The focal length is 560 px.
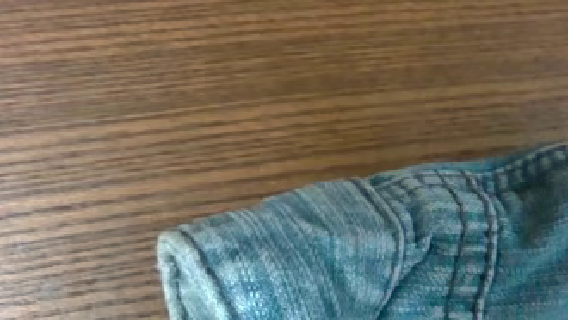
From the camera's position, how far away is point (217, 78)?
128 millimetres

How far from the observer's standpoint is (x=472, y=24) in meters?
0.137

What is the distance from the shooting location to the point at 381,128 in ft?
0.424

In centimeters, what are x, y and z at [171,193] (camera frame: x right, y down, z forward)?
(-2.4, 0.7, 12.2)

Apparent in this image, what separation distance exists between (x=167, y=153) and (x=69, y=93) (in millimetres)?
25

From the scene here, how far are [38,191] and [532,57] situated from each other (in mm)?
119

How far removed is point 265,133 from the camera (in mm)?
126

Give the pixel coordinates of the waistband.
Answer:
(315, 284)

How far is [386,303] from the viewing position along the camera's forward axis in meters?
0.119

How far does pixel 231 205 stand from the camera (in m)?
0.122

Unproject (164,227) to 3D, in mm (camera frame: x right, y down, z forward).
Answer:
(-25, 15, 120)

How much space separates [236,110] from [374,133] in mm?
32

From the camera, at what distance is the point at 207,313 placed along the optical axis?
112 millimetres

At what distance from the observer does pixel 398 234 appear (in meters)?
0.121
